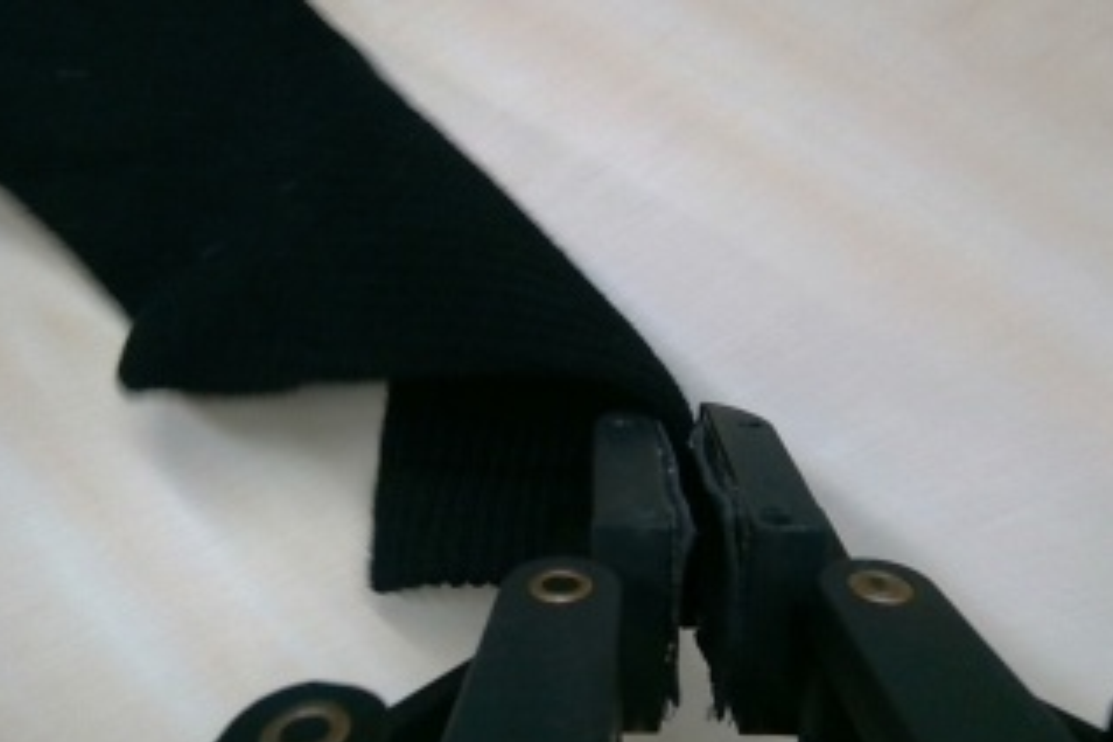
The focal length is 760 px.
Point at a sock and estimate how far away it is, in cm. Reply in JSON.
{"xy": [309, 253], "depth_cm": 14.8}
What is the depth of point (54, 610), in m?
0.134
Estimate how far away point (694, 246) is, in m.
0.155
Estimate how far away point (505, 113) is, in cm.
16.8
